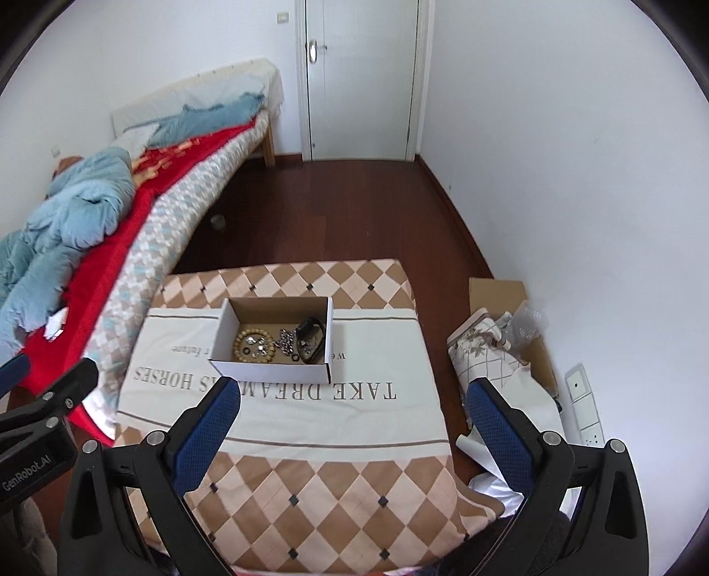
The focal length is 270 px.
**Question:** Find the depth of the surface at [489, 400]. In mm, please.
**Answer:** ~90 millimetres

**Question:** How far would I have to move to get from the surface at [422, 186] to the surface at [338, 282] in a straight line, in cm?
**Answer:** ~154.3 centimetres

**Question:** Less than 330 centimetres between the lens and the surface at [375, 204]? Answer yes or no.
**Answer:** Yes

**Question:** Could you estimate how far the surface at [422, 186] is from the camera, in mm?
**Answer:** ~1776 millimetres

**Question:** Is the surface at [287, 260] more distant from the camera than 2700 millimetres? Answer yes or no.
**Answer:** No

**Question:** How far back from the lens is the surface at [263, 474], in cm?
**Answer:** ~31.5 centimetres

